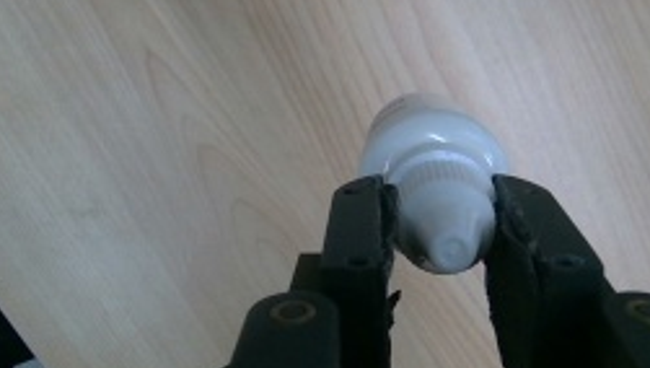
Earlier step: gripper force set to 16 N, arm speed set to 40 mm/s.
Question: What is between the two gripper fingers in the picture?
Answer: A small plastic bottle

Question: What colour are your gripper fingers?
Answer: Black

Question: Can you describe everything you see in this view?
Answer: My two dark gripper fingers reach up from the bottom of the picture, with a small whitish plastic bottle with a ribbed, tapered cap between them. Beneath is a light surface with a wood-grain pattern. A bit of something dark shows at the lower left edge.

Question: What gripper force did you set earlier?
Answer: 16 N

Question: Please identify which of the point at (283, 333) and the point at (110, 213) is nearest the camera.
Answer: The point at (283, 333).

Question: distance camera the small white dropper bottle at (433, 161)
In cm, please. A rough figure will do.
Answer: 11 cm.

